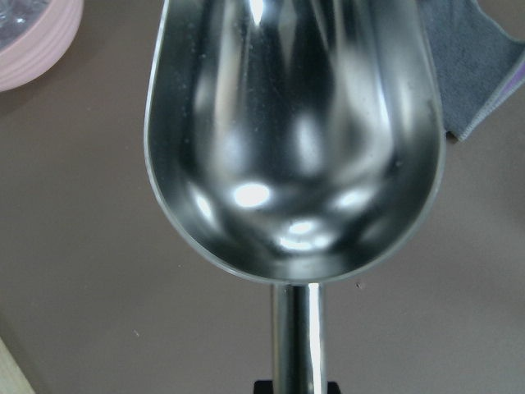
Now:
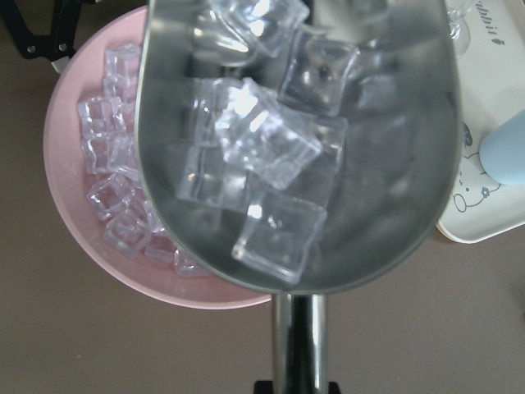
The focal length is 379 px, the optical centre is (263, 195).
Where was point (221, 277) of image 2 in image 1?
moved
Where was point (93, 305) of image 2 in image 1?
out of view
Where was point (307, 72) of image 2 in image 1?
out of view
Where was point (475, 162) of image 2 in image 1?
out of view
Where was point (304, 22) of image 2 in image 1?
out of view
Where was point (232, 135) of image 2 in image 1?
out of view
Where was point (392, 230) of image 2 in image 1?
moved
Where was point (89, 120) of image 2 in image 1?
out of view
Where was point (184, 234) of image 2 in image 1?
moved
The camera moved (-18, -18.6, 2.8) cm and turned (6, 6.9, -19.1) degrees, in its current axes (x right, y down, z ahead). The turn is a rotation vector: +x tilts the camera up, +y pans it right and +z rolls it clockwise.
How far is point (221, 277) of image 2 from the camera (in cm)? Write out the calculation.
Same point in image 1: it moved, so can't triangulate
Depth by eye ~ 10.7 cm
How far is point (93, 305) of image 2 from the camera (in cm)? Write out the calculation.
Same point in image 1: out of view, so can't triangulate
Depth by eye ~ 28.1 cm
